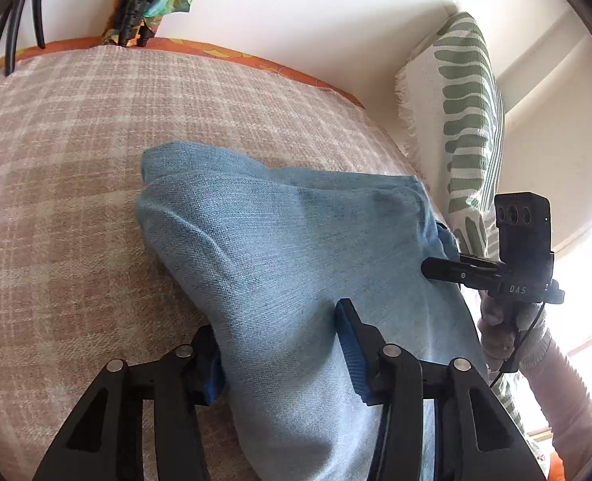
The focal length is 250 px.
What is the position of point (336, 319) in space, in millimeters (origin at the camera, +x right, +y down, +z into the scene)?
(20, 38, 113)

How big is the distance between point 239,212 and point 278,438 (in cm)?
9.1

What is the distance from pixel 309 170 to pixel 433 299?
0.479ft

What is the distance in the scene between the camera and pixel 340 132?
1.052 ft

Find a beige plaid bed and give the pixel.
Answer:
(75, 176)

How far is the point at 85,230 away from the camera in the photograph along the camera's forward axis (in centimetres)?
9.5

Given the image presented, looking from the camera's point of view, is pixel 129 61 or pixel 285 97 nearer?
pixel 129 61

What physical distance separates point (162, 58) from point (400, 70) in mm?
503

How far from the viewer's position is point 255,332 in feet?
0.269

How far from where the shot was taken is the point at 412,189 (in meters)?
0.206

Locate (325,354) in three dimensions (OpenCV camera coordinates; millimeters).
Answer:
(13, 50, 99)

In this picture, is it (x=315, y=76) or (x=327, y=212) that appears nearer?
(x=327, y=212)

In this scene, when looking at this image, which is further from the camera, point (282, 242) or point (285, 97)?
point (285, 97)

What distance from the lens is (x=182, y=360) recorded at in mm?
69

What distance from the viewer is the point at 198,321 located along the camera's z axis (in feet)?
0.365

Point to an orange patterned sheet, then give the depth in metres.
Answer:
[293,74], 0.388 metres

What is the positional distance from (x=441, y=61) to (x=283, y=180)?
0.539 meters

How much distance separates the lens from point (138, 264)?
107 mm

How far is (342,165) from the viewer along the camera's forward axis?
0.879 ft
